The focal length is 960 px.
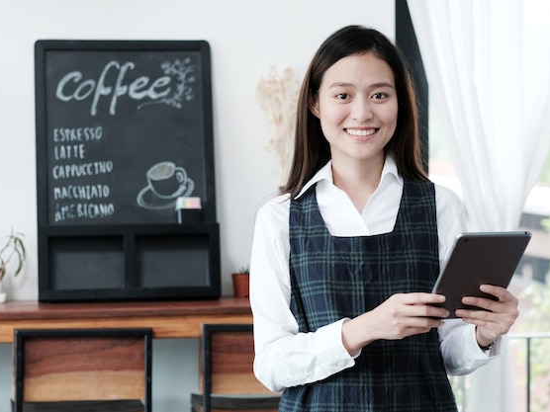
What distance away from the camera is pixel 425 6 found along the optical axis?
11.7ft

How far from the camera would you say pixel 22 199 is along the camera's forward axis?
3607 mm

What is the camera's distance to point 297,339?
1.55 m

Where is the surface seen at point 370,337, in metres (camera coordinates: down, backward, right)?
(0.20, -1.46, 0.15)

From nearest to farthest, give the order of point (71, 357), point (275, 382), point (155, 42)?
1. point (275, 382)
2. point (71, 357)
3. point (155, 42)

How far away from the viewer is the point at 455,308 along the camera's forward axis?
1.48 meters

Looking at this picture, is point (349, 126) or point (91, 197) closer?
point (349, 126)

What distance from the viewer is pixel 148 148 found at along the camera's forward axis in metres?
3.61

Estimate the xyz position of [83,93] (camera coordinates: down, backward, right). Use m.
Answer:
(-0.43, -3.62, -0.73)

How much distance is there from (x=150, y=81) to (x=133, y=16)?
0.26 m

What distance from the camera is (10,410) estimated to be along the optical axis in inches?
143

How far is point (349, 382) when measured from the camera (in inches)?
60.8

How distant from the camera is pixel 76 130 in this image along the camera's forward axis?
3599 millimetres

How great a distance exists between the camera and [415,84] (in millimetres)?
3710

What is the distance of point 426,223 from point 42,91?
231 cm

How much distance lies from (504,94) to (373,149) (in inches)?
81.4

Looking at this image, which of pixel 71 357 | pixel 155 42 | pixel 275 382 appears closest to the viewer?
pixel 275 382

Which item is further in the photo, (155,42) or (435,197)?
(155,42)

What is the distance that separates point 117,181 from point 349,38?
82.1 inches

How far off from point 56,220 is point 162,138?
0.50 m

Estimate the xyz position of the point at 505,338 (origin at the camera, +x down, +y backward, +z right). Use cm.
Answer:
(42, -306, 74)

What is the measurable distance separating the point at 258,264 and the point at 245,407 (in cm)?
166

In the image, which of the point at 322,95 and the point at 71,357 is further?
the point at 71,357
